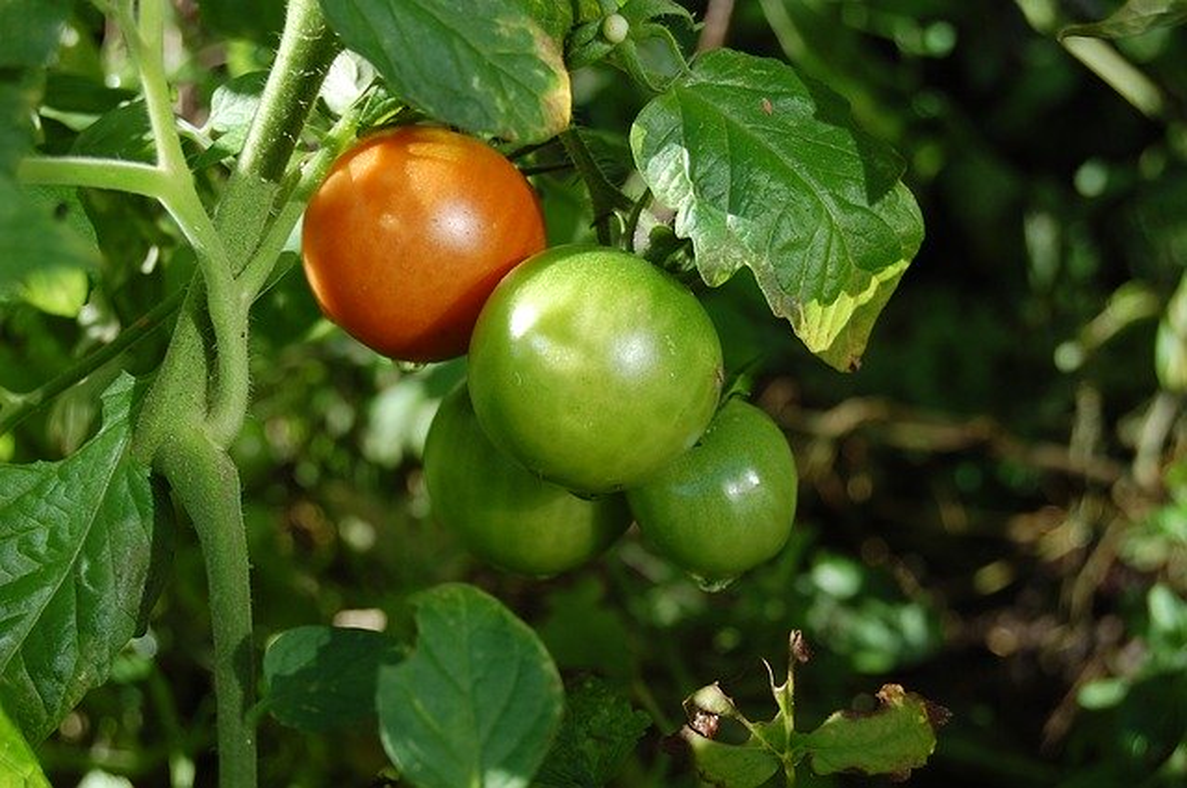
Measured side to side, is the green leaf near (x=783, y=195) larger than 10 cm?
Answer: no
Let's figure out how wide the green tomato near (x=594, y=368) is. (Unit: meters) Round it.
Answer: ~0.06 m
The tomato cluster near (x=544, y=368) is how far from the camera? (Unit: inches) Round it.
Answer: ~21 in
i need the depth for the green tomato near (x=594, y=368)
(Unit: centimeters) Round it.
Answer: ~55 cm
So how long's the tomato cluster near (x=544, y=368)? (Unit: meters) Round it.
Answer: ~0.14 m
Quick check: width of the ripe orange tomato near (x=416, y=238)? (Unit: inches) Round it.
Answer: ~2 in
